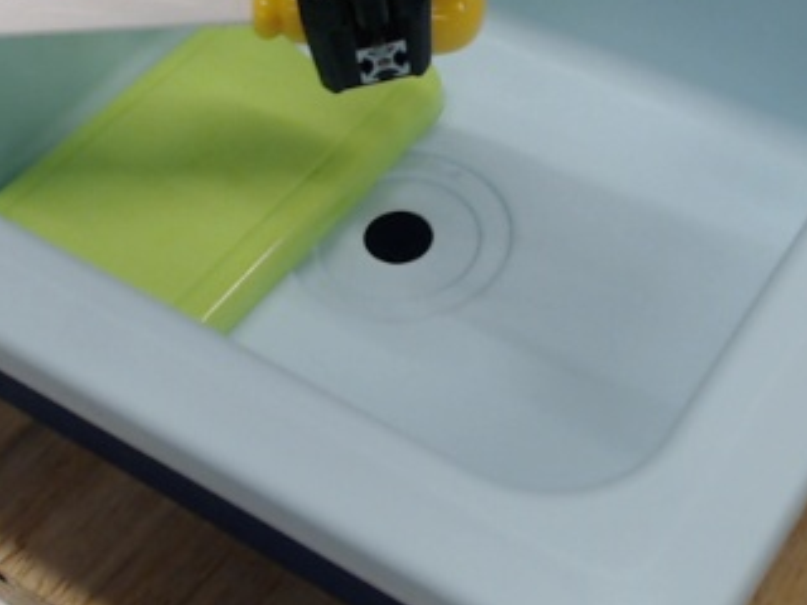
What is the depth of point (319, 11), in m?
0.321
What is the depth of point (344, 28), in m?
0.327
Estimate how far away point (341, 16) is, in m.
0.324
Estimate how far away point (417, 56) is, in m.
0.350
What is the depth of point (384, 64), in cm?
30.9
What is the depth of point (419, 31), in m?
0.336
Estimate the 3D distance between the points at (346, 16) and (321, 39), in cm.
0.8
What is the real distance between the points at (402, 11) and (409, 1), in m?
0.003
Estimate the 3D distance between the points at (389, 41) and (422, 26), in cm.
2.9
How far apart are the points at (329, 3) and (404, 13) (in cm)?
1.8
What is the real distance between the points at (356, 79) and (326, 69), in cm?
1.6
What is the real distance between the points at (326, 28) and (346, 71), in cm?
2.7
